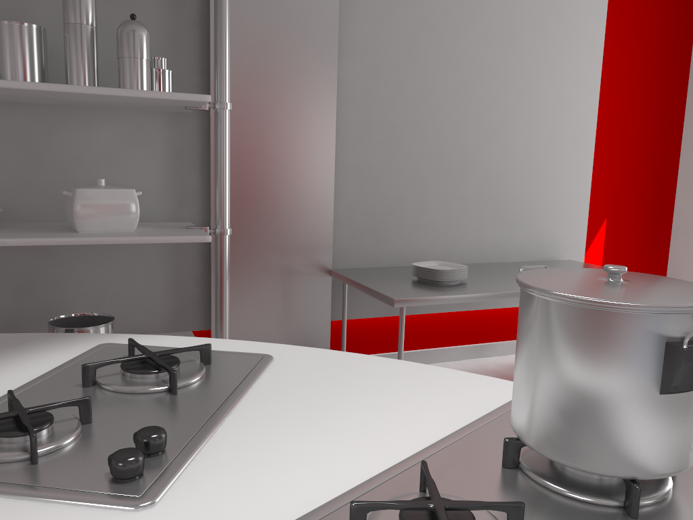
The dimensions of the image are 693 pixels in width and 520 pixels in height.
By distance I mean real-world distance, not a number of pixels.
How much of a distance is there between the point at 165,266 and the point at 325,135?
0.97 meters

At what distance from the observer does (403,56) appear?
120 inches

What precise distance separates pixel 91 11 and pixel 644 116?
3.57 meters

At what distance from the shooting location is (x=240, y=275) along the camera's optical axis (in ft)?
9.27

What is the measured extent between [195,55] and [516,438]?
8.09 feet

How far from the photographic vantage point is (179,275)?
2788 millimetres

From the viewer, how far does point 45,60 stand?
6.89 ft

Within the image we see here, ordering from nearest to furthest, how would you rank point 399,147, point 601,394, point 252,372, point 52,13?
1. point 601,394
2. point 252,372
3. point 52,13
4. point 399,147

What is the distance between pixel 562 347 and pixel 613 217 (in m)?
3.98

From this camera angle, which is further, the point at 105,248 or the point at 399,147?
the point at 399,147

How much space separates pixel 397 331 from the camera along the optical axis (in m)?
3.63

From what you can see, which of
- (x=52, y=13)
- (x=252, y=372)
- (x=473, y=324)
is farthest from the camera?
(x=473, y=324)

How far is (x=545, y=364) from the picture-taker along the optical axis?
570 mm

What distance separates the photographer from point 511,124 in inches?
132

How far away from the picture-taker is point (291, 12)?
2.73 m

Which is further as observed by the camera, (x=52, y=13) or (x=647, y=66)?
(x=647, y=66)

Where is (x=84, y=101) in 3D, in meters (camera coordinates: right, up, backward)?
(-1.01, 0.61, -2.30)

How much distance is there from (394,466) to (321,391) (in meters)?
0.24

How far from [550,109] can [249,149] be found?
1.80 meters

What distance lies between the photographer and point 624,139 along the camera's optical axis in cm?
409

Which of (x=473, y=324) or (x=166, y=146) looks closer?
(x=166, y=146)

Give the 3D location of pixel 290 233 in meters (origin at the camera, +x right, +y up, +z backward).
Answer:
(-0.27, 0.13, -2.89)

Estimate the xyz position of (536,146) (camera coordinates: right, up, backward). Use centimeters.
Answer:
(109, 65, -345)
